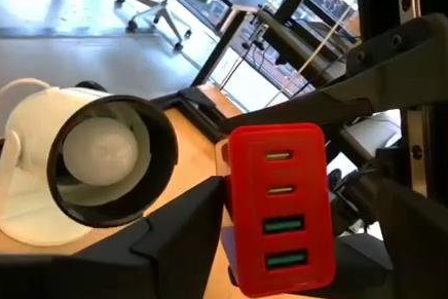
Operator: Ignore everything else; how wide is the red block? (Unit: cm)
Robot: 2.8 centimeters.
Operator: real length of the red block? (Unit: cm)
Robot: 4.5 centimeters.
